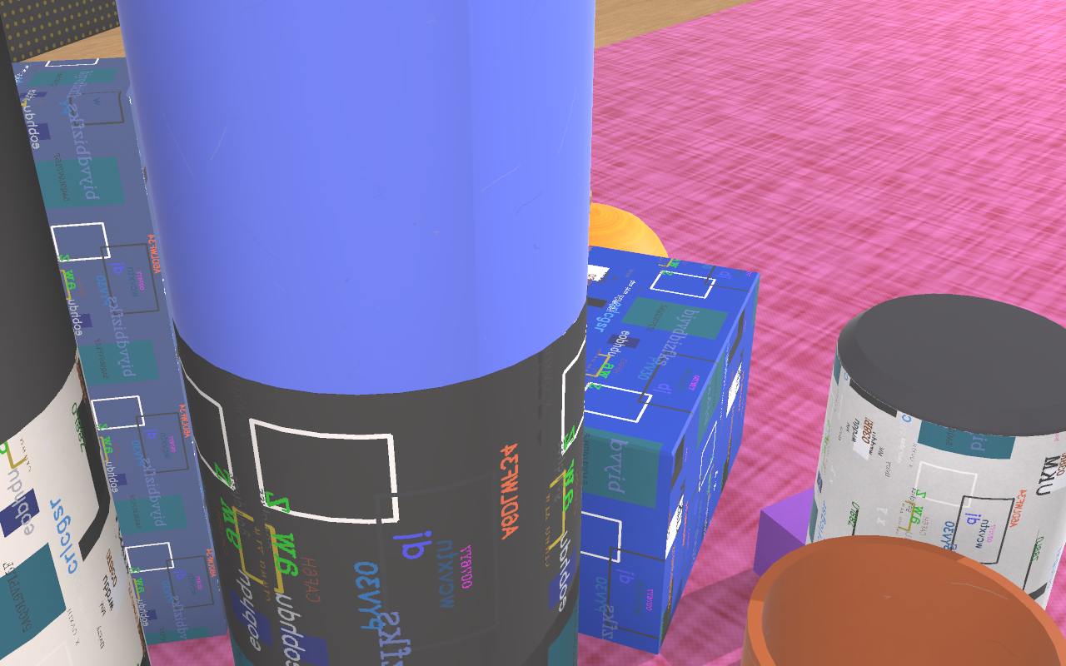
Which of the two, the surface at [916, 487] or the surface at [933, 283], is further from the camera?
the surface at [933, 283]
Which of the two, the surface at [374, 393] or the surface at [666, 421], is further from the camera?
the surface at [666, 421]
Which of the two, the surface at [407, 439] or the surface at [319, 114], is further from the camera?
the surface at [407, 439]
What depth would a depth sensor at the camera report for the surface at [991, 51], in centimeters?
about 97.2 cm
Any idea how far the surface at [666, 421] is from the surface at [319, 114], in centimeters?
about 18.1 cm
Between the surface at [374, 393] and the surface at [407, 439], how far is it, in centimeters?
about 1.2 cm
I want to know how far the surface at [916, 487] is from the surface at [991, 51]. Answer in centimeters.
about 81.4 cm
